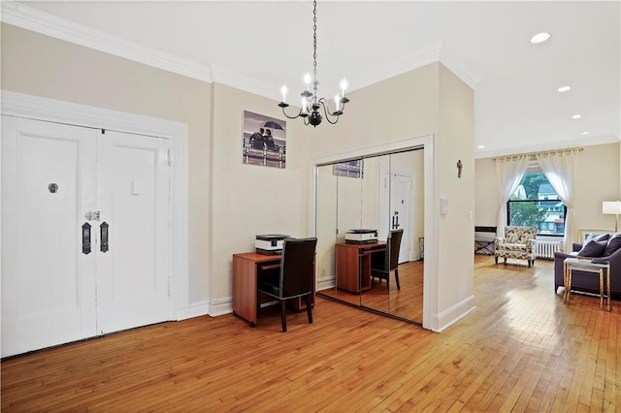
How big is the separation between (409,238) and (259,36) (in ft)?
9.01

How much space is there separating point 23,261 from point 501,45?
5.01 meters

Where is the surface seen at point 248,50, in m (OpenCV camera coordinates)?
(-0.67, -1.70, 3.24)

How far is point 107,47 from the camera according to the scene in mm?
3002

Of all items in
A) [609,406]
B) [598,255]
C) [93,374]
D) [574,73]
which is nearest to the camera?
[609,406]

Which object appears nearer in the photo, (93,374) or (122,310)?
(93,374)

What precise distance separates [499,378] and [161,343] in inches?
117

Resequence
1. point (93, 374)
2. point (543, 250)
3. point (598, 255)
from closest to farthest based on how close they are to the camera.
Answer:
point (93, 374)
point (598, 255)
point (543, 250)

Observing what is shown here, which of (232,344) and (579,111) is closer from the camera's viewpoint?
(232,344)

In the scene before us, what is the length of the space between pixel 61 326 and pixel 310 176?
134 inches

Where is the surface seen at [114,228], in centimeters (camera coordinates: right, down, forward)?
(-204, 23, 308)

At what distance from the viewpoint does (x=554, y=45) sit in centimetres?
304

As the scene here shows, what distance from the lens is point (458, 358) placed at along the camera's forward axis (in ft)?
8.66

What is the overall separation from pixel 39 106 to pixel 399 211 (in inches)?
149

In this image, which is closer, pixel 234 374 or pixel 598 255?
pixel 234 374

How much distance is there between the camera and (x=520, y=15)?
103 inches

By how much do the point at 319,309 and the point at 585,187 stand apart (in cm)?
743

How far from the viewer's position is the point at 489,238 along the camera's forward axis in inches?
338

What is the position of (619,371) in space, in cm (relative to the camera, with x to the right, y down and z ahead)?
(252, 135, 243)

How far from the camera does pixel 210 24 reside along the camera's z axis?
2.81 meters

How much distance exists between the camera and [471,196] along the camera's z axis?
12.6ft

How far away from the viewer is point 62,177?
9.23 feet

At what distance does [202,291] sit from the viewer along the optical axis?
12.0ft
